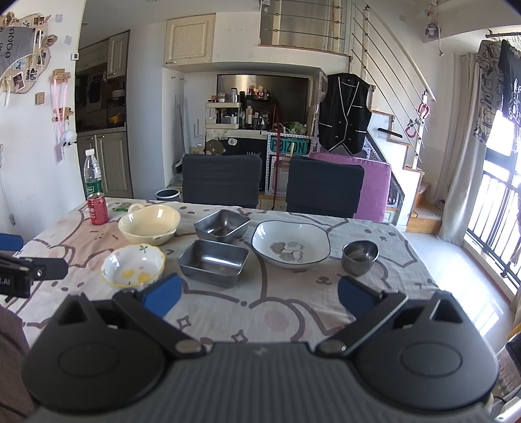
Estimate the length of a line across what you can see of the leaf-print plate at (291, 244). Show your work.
True span ~ 20.6 cm
Edges: (251, 240), (330, 249)
Span in the image = sqrt((330 - 251)**2 + (249 - 240)**2) = 80 px
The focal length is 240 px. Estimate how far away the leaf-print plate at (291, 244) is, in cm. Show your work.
Distance = focal length * true span / span in the image = 240 * 20.6 / 80 = 61.8 cm
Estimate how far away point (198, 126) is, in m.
2.58
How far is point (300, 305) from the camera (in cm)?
44.8
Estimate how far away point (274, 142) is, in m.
2.12
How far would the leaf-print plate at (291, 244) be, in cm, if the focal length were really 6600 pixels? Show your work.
Distance = focal length * true span / span in the image = 6600 * 20.6 / 80 = 1699.5 cm
